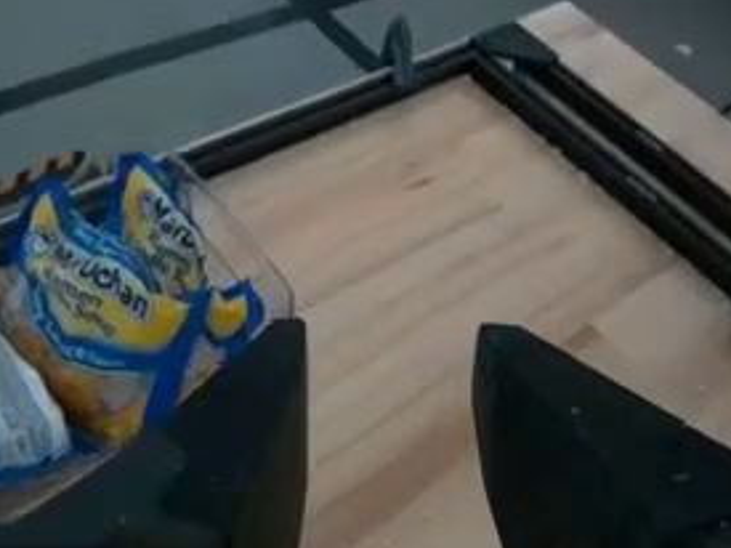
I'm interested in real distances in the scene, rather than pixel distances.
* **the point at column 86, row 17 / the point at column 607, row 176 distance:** 166.5 centimeters
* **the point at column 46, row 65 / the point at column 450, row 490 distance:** 168.6 centimeters
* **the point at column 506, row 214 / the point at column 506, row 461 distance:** 60.2 centimeters
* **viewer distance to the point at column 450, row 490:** 52.9 centimeters
